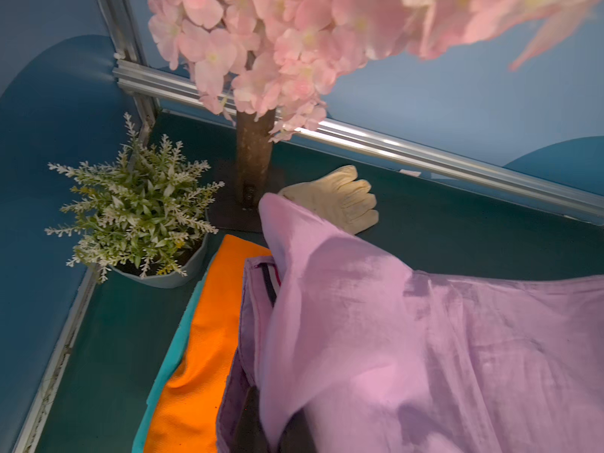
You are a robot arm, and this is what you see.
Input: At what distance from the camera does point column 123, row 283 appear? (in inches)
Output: 14 in.
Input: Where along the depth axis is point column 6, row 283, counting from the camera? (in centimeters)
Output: 26 cm.
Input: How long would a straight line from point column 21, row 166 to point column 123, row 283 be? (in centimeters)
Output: 19 cm.
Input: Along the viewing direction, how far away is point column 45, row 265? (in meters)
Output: 0.31 m.
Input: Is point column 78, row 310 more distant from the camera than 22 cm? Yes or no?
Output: Yes.
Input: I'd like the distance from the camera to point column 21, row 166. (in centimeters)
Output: 26 cm.
